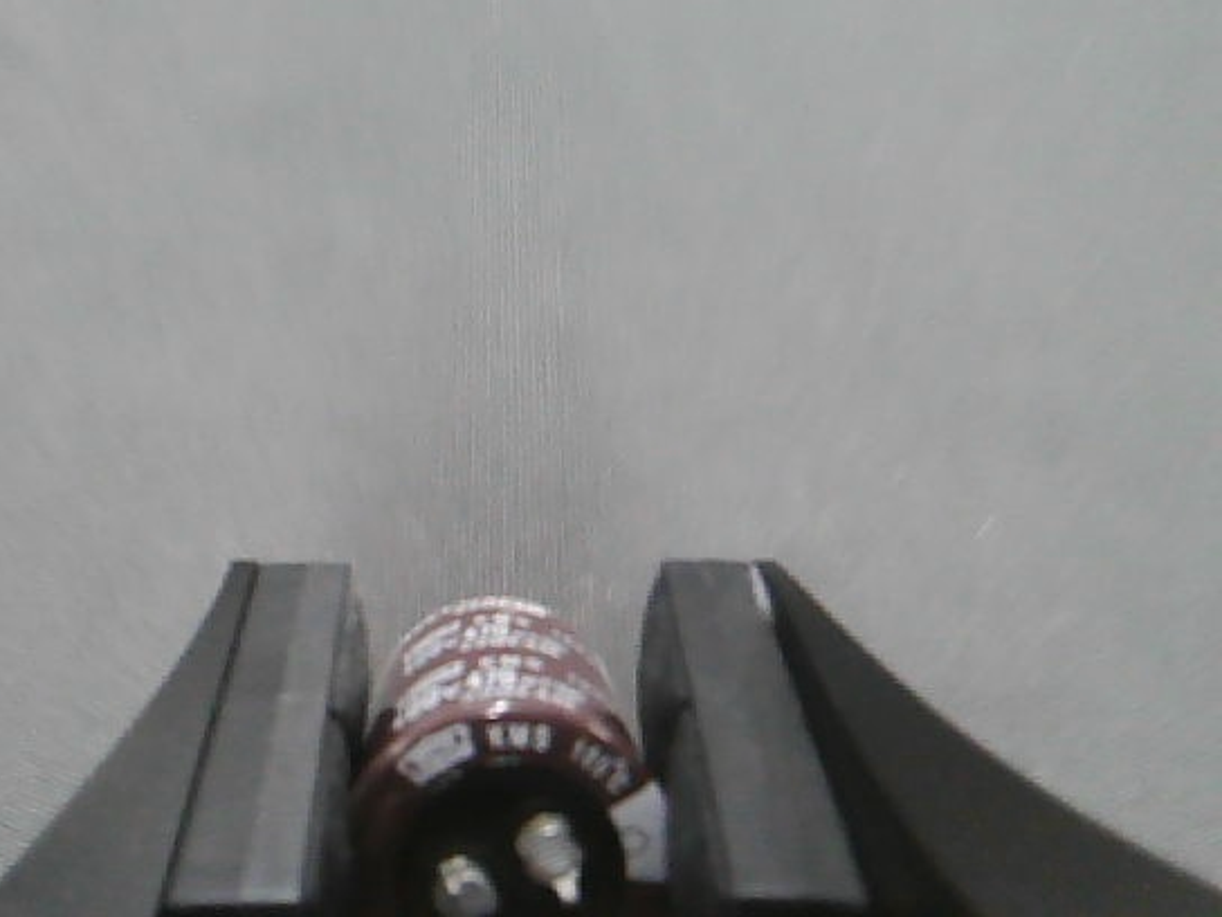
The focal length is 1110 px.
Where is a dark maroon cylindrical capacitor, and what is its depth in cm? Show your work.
Location: (506, 794)
Edge pixels: (367, 756), (639, 756)
Apparent size = 639 - 367 = 272 px
True size ~ 2.3 cm
Depth = focal length * true size / apparent size = 1110 * 2.3 / 272 = 9.4 cm
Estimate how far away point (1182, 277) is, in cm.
37.9
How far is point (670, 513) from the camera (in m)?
0.323
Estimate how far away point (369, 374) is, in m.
0.353
